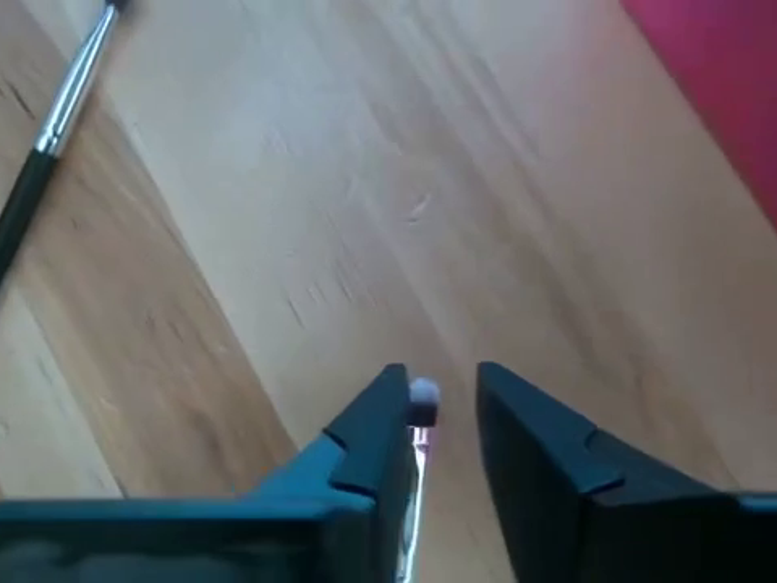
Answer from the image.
Q: Which way should the brush @ (42,159) slide to get closer to the centre of the photo, right or left?
A: Right
Q: Suppose the planner flips the frame vertically. Which side, right or left, holds the metal ferrule @ (68,104)?
A: Left
